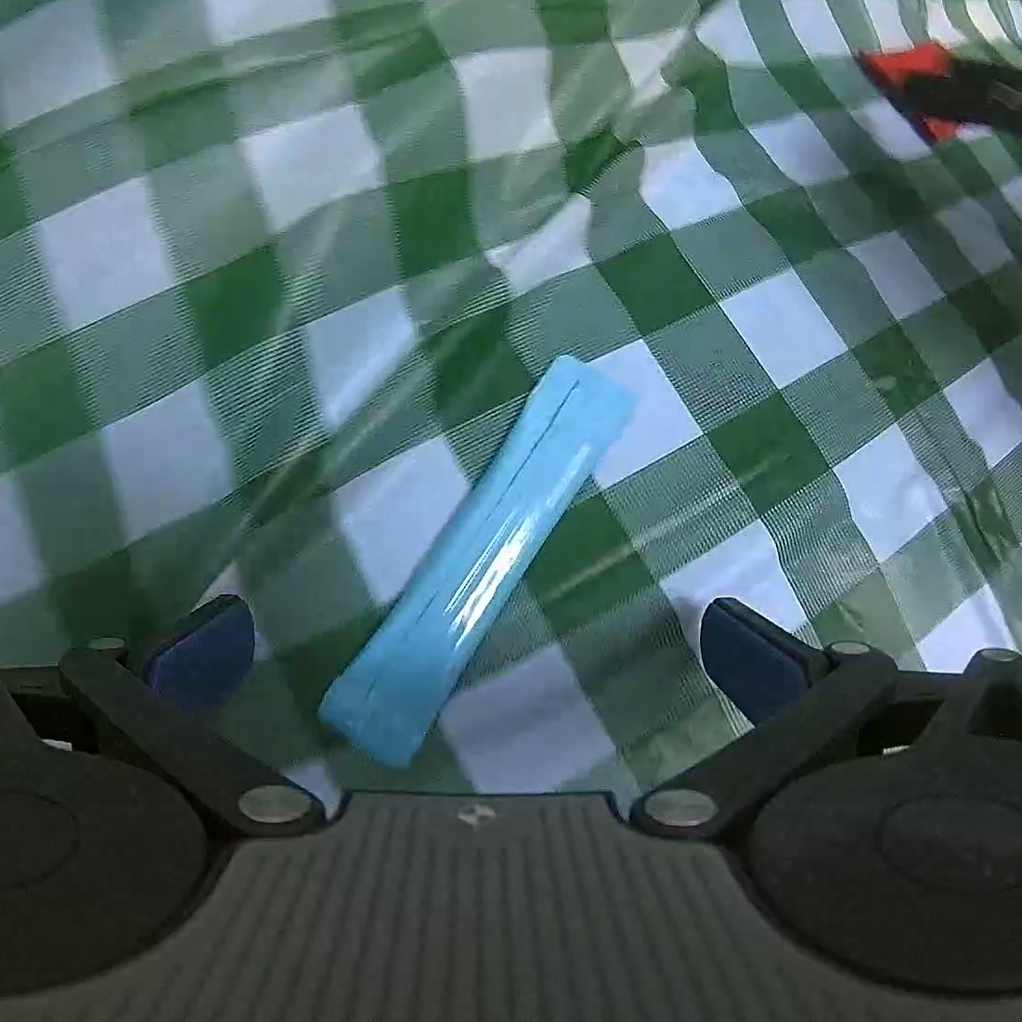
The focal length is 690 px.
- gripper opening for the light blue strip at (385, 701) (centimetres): 2.0
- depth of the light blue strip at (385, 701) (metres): 0.141
